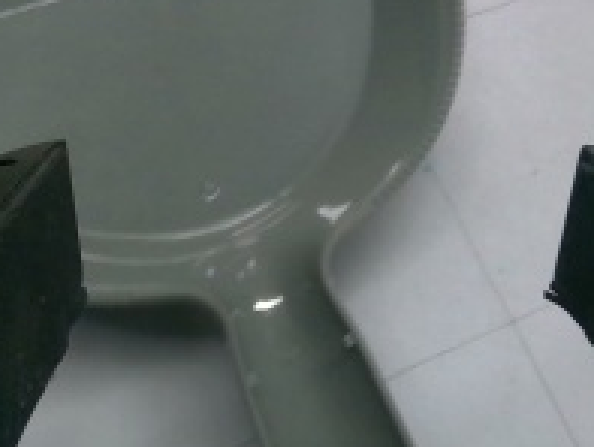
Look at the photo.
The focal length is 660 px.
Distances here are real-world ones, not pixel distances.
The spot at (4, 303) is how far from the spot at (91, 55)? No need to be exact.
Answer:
Roughly 0.13 metres
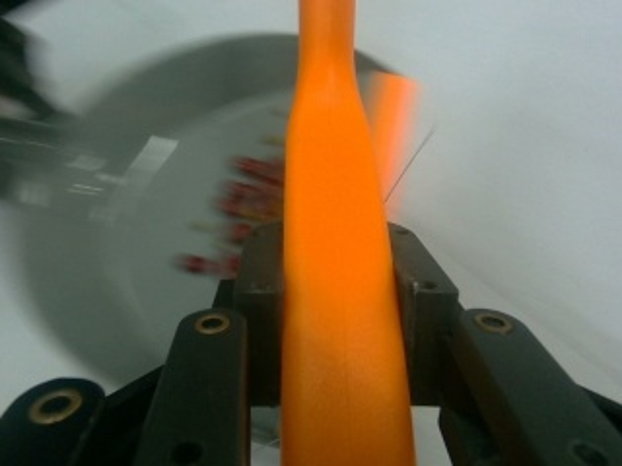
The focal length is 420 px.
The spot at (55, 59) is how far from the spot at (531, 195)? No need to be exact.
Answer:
Roughly 0.33 metres
